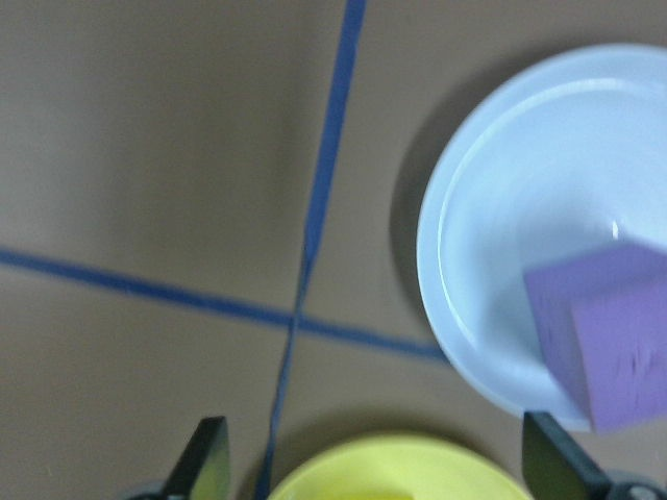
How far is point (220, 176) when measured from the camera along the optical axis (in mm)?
269

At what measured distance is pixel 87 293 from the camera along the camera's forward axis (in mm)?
282

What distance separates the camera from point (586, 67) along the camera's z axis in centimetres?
23.9

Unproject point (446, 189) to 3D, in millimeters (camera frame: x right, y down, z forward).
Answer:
(57, -32, 254)

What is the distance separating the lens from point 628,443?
291mm

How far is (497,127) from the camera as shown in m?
0.250

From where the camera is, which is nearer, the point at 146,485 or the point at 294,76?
the point at 294,76

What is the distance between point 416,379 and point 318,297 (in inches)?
3.06

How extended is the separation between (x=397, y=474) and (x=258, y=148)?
210mm

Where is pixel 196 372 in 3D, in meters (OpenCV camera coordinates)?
(-0.086, 0.075, 0.293)

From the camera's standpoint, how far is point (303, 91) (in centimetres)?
25.8

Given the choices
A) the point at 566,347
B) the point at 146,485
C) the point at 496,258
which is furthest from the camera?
the point at 146,485

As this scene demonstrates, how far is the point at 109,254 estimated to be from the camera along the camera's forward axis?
27.8 centimetres

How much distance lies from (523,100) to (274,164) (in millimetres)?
134

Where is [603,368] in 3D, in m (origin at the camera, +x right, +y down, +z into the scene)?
(0.119, 0.053, 0.216)

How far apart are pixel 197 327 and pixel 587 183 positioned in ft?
0.770

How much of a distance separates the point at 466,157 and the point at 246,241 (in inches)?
5.08

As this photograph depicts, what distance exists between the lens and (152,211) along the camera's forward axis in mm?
274

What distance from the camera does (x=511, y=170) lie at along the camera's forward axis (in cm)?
25.7

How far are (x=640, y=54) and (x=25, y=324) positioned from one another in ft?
1.210

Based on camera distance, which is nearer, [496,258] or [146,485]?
[496,258]

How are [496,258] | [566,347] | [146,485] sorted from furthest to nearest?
[146,485]
[496,258]
[566,347]
